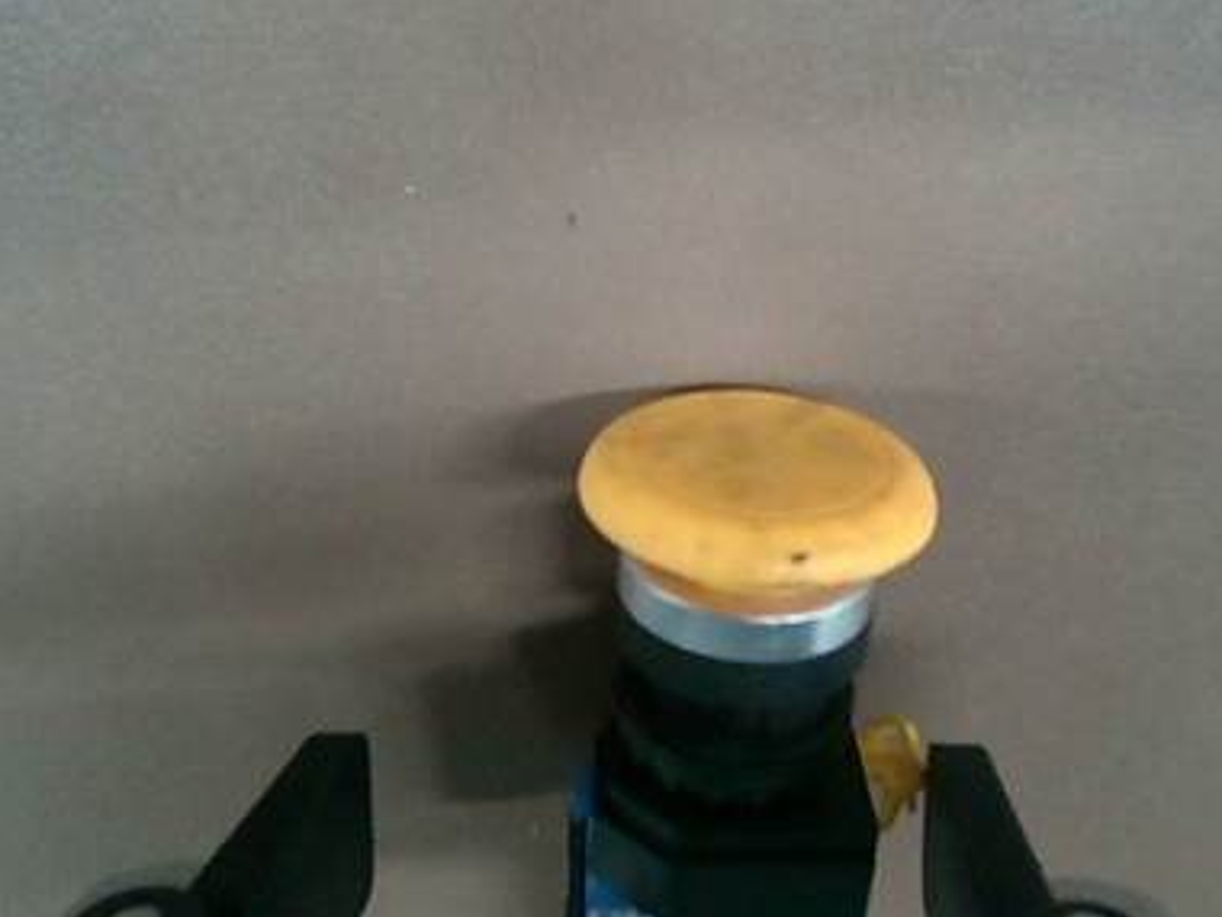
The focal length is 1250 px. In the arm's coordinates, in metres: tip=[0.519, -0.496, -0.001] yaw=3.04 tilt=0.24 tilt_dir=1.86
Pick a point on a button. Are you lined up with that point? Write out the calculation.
Button: at (757, 497)
Spot straight below the gripper: (645, 839)
Error right in the image ≈ 0.013 m
Error up in the image ≈ 0.058 m
Image right, in the arm's axes = (cos(yaw), sin(yaw)) = (cos(3.04), sin(3.04)) = (-0.995, 0.101)
Image up, in the arm's axes = (-sin(yaw), cos(yaw)) = (-0.101, -0.995)
Move = error right × image right + error up × image up = 0.013 × (-0.995, 0.101) + 0.058 × (-0.101, -0.995) = (-0.019, -0.056) m
New position = tip + move = (0.519, -0.496) + (-0.019, -0.056) = (0.500, -0.552) m
Length of the move = √((-0.019)² + (-0.056)²) = 0.059 m
Lined up (within 0.02 m)? 0.059 ≥ 0.02, so no
